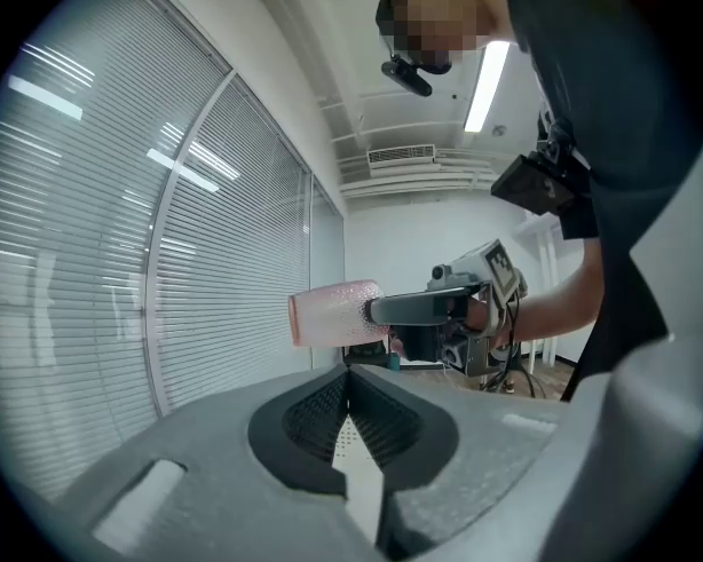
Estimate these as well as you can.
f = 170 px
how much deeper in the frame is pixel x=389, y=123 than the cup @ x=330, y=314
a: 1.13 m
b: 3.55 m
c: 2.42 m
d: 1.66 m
d
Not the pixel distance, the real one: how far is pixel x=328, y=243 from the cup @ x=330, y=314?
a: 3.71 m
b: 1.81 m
b
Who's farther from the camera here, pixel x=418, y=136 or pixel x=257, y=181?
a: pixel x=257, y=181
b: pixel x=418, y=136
b
